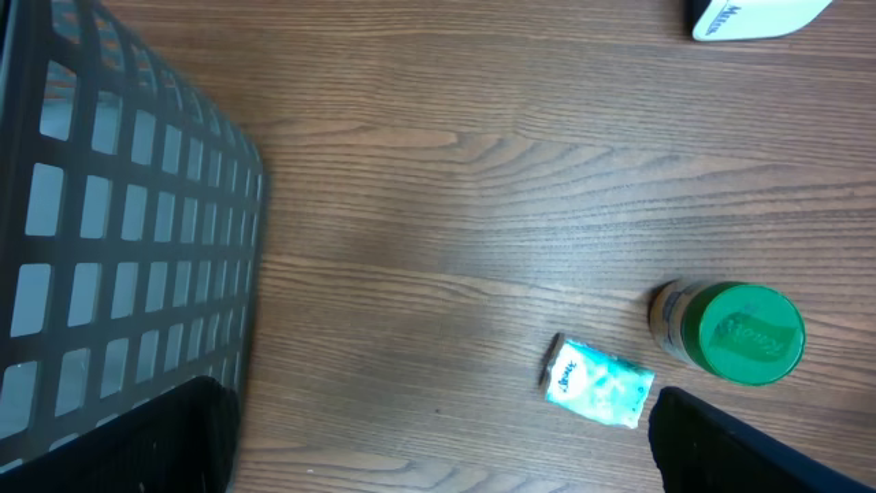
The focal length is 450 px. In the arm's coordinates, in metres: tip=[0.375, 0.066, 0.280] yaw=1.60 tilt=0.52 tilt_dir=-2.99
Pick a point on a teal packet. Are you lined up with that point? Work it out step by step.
Teal packet: pixel (594, 384)
Where the gripper would land: (461, 306)
Error right in the image ~ 0.104 m
Error up in the image ~ -0.056 m
Image right, in the arm's axes = (cos(yaw), sin(yaw)) = (cos(1.60), sin(1.60)) = (-0.029, 1.000)
Image up, in the arm's axes = (-sin(yaw), cos(yaw)) = (-1.000, -0.029)
Move = error right * image right + error up * image up = 0.104 * (-0.029, 1.000) + (-0.056) * (-1.000, -0.029) = (0.053, 0.106) m
New position = tip + move = (0.375, 0.066) + (0.053, 0.106) = (0.428, 0.172) m
Distance to move = sqrt(0.053**2 + 0.106**2) = 0.119 m
Lined up (within 0.02 m)? 0.119 >= 0.02, so no
